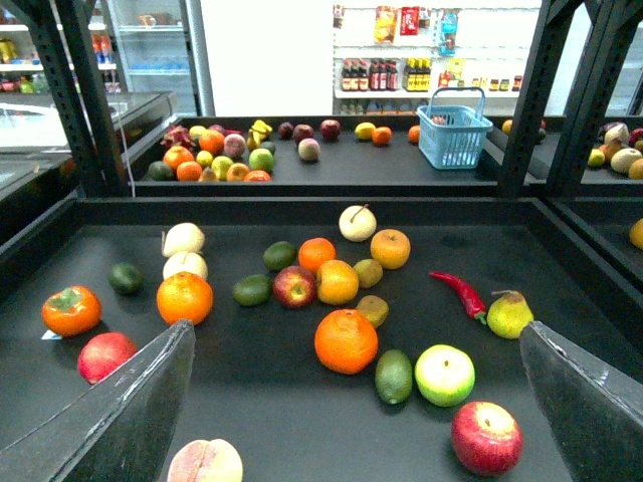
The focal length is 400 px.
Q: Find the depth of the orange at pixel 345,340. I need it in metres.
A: 0.60 m
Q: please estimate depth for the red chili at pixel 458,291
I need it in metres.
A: 0.79 m
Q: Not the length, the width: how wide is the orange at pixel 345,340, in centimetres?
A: 10 cm
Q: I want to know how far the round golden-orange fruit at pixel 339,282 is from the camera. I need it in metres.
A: 0.75 m
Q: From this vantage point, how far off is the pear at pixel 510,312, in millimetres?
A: 673 mm
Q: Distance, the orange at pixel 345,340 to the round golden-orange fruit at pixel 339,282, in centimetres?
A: 17 cm
